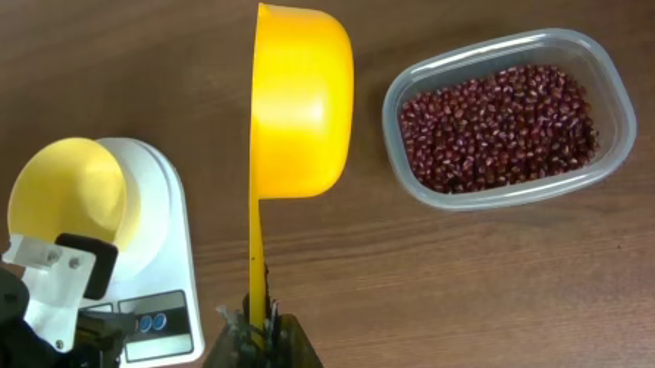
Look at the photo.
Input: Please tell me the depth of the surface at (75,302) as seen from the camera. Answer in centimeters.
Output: The depth is 31.2 cm.
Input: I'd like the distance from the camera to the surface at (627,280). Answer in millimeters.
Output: Somewhere near 389 mm.
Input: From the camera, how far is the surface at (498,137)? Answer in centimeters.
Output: The camera is 38.2 cm from the surface at (498,137).
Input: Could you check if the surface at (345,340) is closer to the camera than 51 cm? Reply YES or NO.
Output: YES
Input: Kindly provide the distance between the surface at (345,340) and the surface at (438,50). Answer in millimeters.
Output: 274 mm or so.
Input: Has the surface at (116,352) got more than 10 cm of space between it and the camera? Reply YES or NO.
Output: YES
